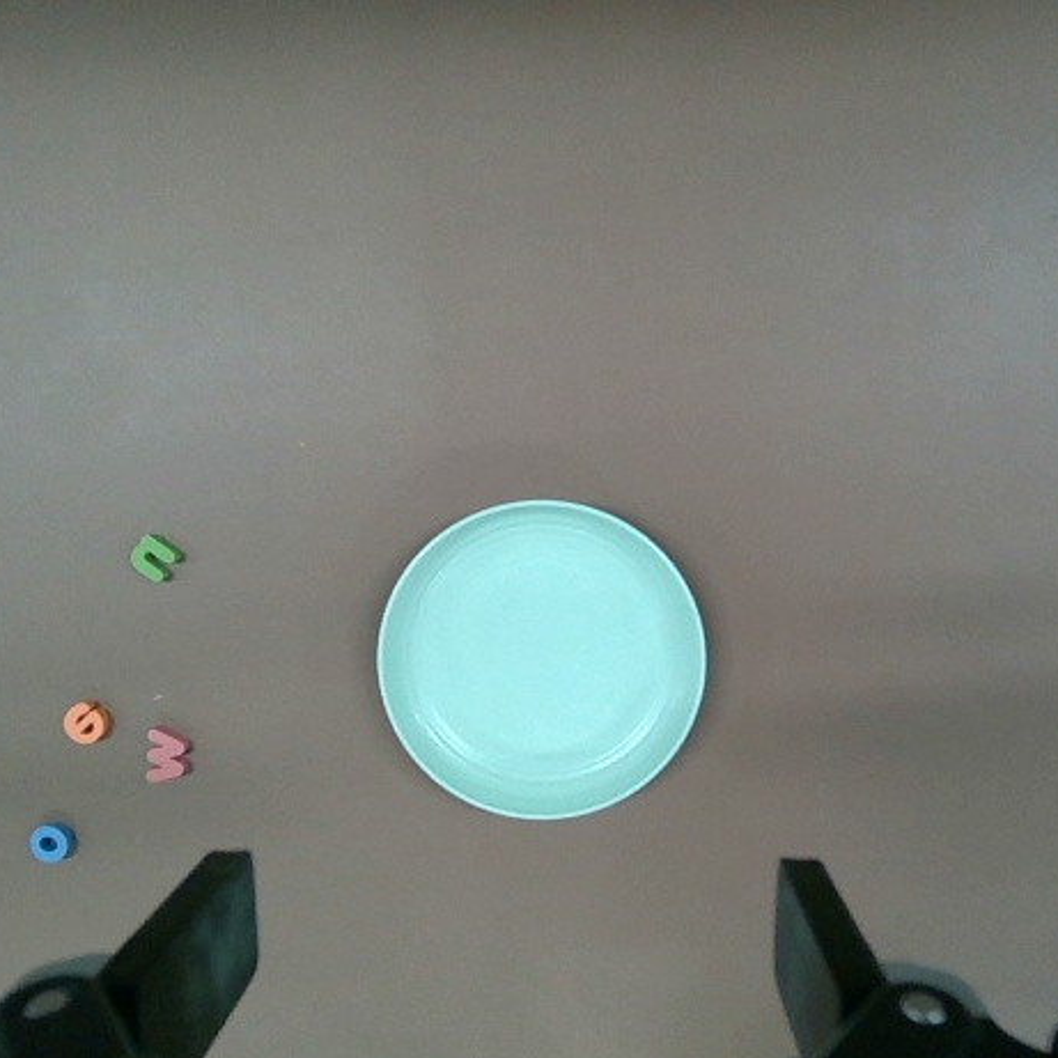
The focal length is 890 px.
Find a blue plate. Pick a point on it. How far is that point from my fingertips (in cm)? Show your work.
Where the fingertips would meet: pixel (523, 877), depth ≈ 16.4 cm
Blue plate: pixel (542, 629), depth ≈ 55.6 cm
Forward = object depth - fingertip depth = 55.6 - 16.4 = 39.2 cm
Right of the fingertips ≈ -1.4 cm
Down from the fingertips ≈ -1.3 cm
Distance = √(forward² + right² + down²) = √(39.2² + (-1.4)² + (-1.3)²) = 39.2 cm
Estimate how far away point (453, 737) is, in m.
0.564
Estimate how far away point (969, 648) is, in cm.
55.8
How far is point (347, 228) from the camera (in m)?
0.528
